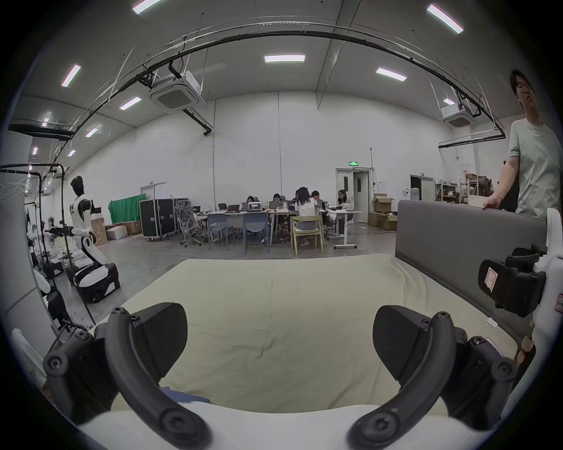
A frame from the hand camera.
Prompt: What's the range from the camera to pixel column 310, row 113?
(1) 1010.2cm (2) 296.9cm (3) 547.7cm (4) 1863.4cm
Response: 3

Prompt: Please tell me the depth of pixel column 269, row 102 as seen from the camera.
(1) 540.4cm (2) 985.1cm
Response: 1

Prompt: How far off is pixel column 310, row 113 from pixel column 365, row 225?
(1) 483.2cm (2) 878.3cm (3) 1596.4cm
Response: 1

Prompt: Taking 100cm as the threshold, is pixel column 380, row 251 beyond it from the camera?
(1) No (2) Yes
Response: 2

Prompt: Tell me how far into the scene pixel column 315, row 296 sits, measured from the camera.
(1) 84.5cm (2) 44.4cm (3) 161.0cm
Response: 1

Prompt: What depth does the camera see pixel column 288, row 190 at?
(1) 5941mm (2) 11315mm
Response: 1

